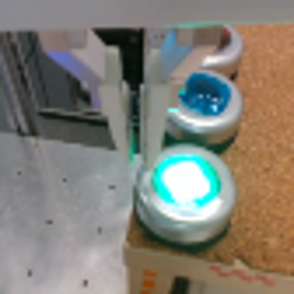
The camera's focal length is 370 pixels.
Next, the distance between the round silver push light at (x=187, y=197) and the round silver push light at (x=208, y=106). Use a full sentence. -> The vector from the round silver push light at (x=187, y=197) to the round silver push light at (x=208, y=106) has a length of 8.0 centimeters.
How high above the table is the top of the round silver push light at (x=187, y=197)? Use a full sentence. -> The top of the round silver push light at (x=187, y=197) is 48.0 centimeters above the table.
